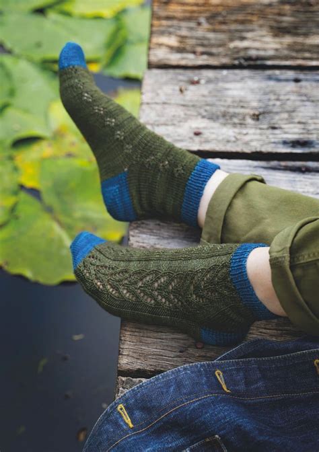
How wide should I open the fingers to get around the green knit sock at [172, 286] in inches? Roughly 3.7 inches.
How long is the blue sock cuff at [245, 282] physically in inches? Somewhere around 3.5 inches.
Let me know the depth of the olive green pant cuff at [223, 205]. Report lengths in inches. Maybe 32.5 inches.
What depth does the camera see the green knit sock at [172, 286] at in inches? About 31.6 inches from the camera.
